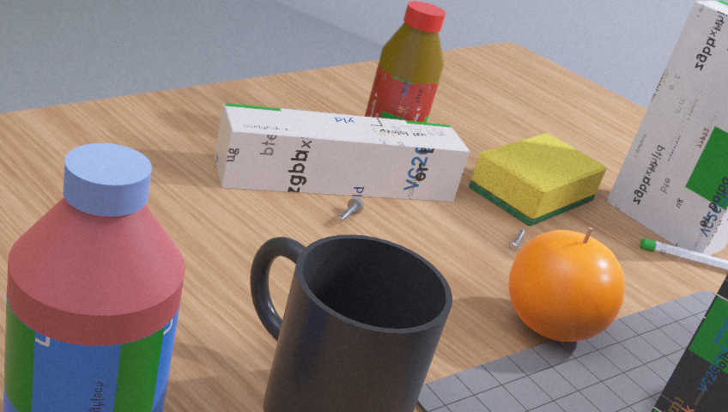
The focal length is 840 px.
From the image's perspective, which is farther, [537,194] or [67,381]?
[537,194]

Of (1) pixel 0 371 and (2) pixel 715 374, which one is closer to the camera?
(2) pixel 715 374

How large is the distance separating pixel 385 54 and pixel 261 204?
15.7 cm

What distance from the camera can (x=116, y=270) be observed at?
299mm

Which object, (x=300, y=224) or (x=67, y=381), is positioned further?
(x=300, y=224)

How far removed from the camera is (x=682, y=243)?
66.6 cm

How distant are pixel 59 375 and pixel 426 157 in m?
0.36

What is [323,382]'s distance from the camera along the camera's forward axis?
369mm

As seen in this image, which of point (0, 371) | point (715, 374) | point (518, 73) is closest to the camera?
point (715, 374)

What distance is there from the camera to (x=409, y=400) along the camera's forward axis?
15.19 inches

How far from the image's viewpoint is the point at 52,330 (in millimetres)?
299

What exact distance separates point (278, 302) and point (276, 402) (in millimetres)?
101

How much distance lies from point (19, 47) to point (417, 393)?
8.394 ft

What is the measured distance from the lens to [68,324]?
296 millimetres

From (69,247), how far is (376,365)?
0.14 meters

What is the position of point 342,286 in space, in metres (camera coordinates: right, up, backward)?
(-0.011, -0.041, -0.423)

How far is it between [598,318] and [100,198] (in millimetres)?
308

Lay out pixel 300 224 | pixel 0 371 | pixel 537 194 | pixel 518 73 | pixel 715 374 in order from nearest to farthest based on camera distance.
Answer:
pixel 715 374
pixel 0 371
pixel 300 224
pixel 537 194
pixel 518 73

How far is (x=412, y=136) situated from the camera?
0.62 metres

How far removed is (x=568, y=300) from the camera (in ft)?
1.58

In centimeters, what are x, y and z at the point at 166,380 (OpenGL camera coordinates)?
(-8.2, -7.3, -34.9)

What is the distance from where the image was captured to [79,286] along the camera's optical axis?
295 mm

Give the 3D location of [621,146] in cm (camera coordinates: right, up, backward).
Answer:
(25.6, 5.9, -83.3)
